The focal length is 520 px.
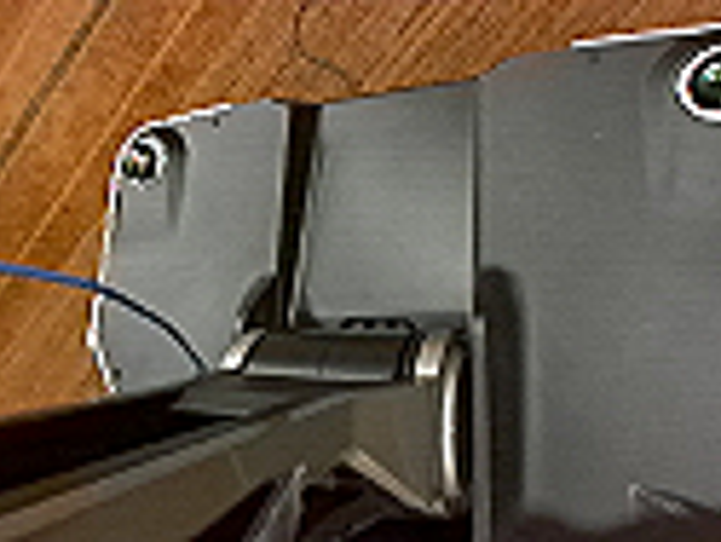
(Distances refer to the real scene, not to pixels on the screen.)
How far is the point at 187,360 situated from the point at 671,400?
1.371 feet

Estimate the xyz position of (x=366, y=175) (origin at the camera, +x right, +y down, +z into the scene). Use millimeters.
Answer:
(6, -91, 499)

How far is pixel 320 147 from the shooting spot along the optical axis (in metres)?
0.53

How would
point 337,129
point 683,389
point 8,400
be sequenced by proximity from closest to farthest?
point 683,389
point 337,129
point 8,400

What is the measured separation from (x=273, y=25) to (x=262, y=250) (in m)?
0.50

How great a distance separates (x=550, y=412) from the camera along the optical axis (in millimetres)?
373

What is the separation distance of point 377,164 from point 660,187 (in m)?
0.24

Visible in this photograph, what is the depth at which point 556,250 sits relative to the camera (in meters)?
0.39

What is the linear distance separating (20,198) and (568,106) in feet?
3.34

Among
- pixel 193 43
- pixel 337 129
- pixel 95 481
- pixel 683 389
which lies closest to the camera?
pixel 95 481

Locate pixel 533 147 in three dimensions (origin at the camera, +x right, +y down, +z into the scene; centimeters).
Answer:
(13.7, -9.8, 40.7)

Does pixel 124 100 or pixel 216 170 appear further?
pixel 124 100

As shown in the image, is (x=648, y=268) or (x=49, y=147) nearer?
(x=648, y=268)

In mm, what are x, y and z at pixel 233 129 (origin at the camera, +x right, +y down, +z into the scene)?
(-129, -146, 543)

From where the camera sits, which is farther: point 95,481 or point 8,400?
point 8,400

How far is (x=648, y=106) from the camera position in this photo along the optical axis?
1.240ft

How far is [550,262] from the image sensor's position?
15.41 inches

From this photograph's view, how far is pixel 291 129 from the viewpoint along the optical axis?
51.8 centimetres

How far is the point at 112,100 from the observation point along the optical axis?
93.9 centimetres

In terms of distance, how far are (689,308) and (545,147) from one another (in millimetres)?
159

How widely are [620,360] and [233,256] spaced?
1.153 ft

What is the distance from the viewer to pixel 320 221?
51.0 cm

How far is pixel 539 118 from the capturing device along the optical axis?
408 mm
